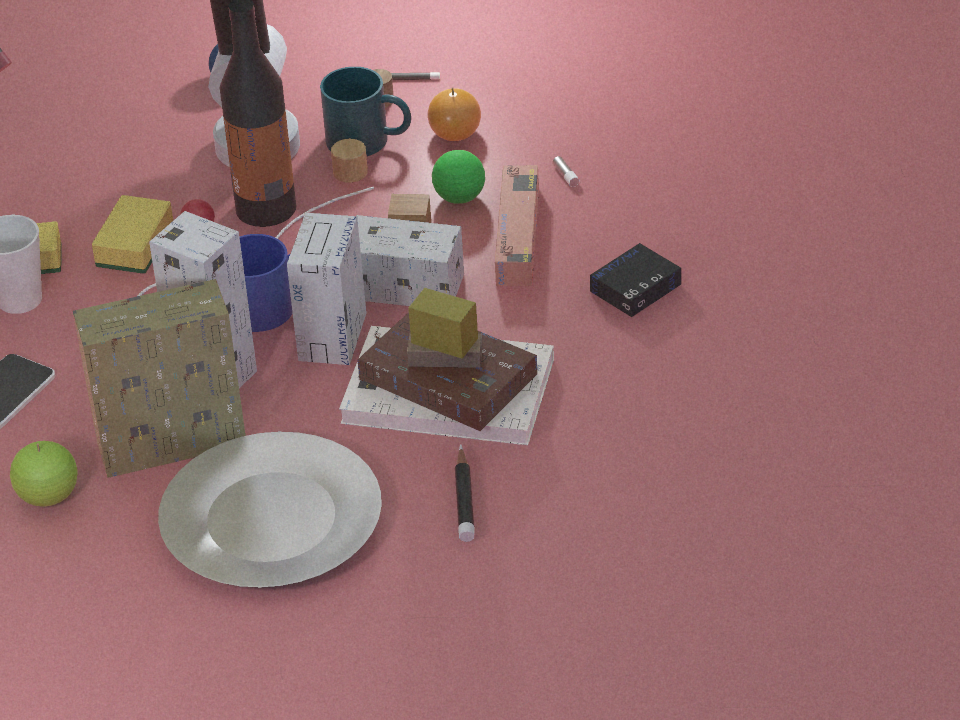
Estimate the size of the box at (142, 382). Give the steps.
Physical span ≈ 16.2 cm
Edges: (88, 394), (234, 362)
Span in the image = sqrt((234 - 88)^2 + (394 - 362)^2) = 149 px
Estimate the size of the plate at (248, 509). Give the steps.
Physical span ≈ 24.2 cm
Edges: (159, 509), (380, 509)
Span in the image = 380 - 159 = 221 px
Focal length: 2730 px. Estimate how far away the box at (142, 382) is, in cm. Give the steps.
Distance = focal length * physical span / span in the image = 2730 * 16.2 / 149 = 296.8 cm
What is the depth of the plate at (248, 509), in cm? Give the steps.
Distance = focal length * physical span / span in the image = 2730 * 24.2 / 221 = 298.9 cm
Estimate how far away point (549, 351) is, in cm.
314.5
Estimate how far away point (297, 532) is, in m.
2.965
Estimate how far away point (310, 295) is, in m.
3.117
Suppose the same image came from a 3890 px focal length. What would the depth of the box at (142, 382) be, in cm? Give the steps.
Distance = focal length * physical span / span in the image = 3890 * 16.2 / 149 = 422.9 cm
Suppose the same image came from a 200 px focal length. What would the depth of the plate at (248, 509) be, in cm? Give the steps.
Distance = focal length * physical span / span in the image = 200 * 24.2 / 221 = 21.9 cm
